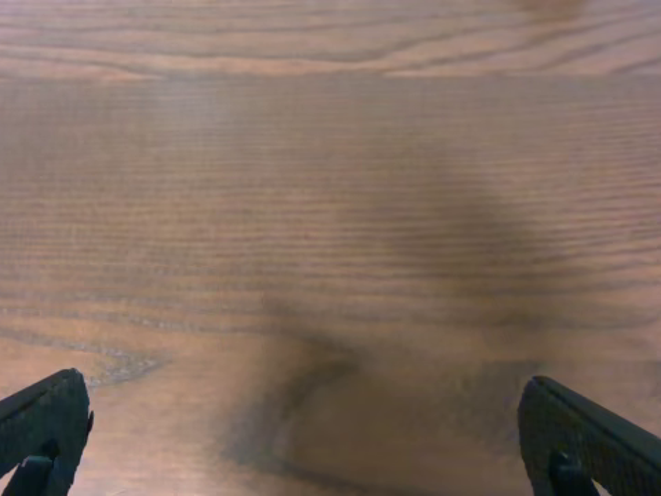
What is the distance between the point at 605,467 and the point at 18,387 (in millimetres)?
205

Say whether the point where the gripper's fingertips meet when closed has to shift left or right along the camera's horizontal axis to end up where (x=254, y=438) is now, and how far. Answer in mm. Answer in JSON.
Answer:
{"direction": "left", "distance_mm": 24}

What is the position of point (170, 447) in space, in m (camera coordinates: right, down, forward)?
(-0.063, 0.078, 0.171)

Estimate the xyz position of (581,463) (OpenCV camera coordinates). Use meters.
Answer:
(0.043, 0.037, 0.079)

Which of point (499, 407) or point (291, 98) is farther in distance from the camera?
point (291, 98)

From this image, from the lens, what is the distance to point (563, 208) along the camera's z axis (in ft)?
0.773

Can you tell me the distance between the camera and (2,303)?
0.196 metres

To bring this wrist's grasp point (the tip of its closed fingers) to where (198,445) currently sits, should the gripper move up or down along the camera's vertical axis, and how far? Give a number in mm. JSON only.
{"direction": "down", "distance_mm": 43}

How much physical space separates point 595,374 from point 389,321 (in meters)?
0.087

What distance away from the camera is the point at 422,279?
0.696 feet

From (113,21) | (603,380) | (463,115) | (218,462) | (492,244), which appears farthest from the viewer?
(113,21)

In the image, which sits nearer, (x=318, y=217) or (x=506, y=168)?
(x=318, y=217)

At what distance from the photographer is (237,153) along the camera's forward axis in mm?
246

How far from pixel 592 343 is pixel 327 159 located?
15.4 cm

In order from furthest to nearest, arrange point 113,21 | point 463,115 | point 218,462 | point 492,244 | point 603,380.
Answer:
point 113,21 > point 463,115 > point 492,244 > point 603,380 > point 218,462

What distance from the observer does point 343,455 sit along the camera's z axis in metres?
0.173

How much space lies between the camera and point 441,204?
234mm

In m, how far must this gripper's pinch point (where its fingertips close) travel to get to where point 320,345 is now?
0.100

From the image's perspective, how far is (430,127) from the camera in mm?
261

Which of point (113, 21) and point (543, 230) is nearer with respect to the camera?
point (543, 230)

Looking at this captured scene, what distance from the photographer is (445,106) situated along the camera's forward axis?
0.270 metres

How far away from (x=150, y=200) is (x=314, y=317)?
0.351 ft

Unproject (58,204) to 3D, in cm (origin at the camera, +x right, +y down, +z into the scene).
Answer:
(-14.3, -2.3, 22.5)

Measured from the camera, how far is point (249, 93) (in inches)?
10.63

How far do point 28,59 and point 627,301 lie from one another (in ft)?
1.222

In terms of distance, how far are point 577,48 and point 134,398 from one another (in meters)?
0.332

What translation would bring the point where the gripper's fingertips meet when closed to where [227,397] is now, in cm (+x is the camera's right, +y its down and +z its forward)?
(-3.6, 2.7, 8.7)
